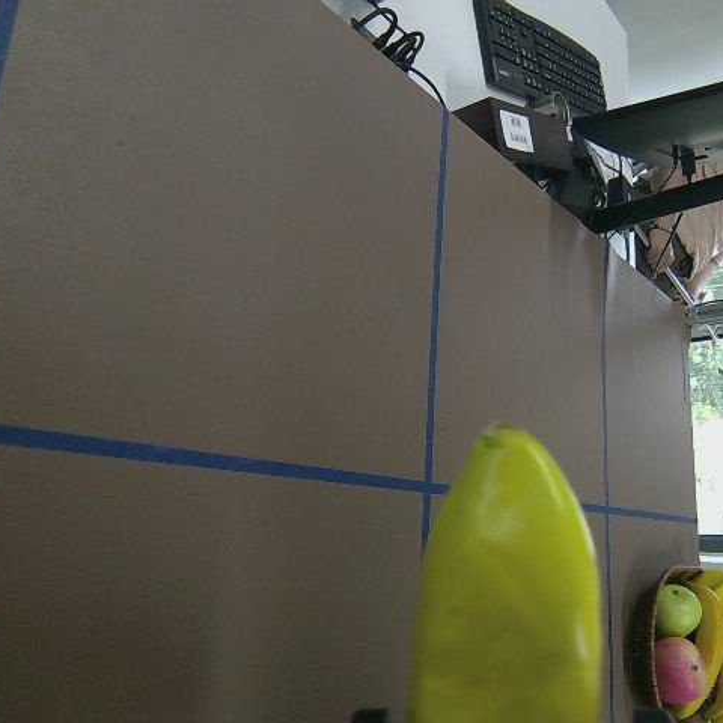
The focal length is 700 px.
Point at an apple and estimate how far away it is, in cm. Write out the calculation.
Location: (680, 666)
Edge pixels: (655, 671), (705, 671)
Size in pixels = 705 - 655 = 50 px
True size ≈ 6.6 cm
Distance from the camera = focal length × true size / size in pixels = 700 × 6.6 / 50 = 92.4 cm
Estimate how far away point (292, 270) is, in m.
0.538
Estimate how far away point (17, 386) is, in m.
0.370
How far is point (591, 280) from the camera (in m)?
1.005
